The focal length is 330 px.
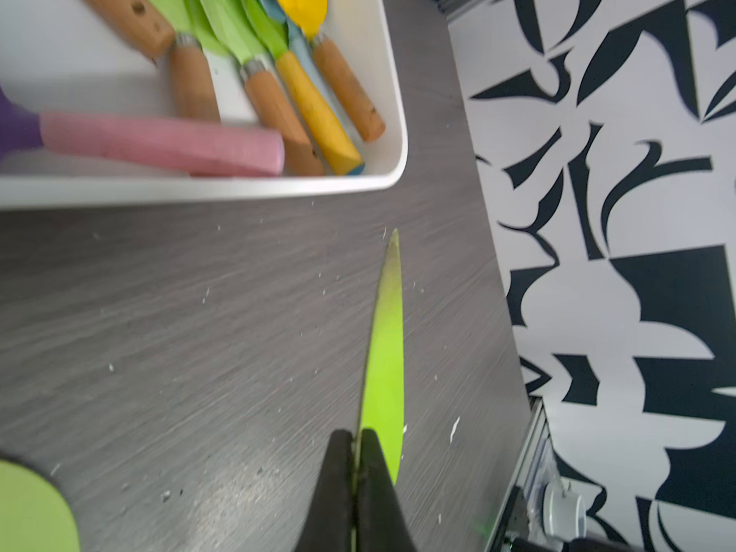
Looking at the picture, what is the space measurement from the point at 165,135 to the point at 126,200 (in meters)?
0.05

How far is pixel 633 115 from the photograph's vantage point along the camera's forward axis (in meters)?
0.53

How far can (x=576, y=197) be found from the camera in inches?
23.53

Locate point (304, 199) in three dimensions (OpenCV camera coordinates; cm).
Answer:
(-5.4, -6.1, 27.5)

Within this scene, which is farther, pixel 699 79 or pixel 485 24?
pixel 485 24

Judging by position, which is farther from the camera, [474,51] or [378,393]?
[474,51]

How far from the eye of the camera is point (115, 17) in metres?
0.16

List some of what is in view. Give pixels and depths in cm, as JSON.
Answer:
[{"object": "green shovel", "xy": [385, 347], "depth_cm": 10.1}]

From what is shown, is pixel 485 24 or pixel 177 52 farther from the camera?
pixel 485 24

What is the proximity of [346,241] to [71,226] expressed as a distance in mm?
201

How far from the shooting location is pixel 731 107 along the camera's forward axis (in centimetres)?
46.6

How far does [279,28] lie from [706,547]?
956 millimetres

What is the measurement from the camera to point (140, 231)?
0.17m

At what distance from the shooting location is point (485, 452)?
0.50 m

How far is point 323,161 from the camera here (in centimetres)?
25.8

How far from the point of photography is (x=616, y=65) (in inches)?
20.56

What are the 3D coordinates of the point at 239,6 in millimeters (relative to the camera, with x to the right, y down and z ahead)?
(-89, -175, 219)

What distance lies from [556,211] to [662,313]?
219 mm
